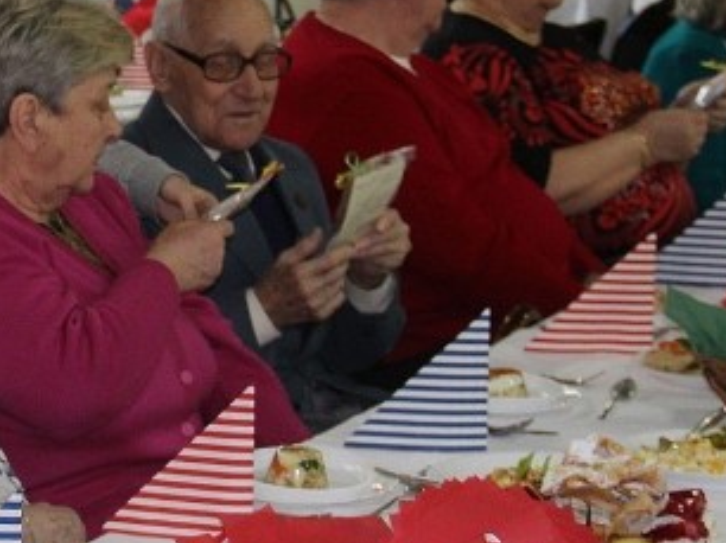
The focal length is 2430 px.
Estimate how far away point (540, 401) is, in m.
3.158
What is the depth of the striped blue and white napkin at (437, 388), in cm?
293.2
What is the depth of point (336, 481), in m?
2.693
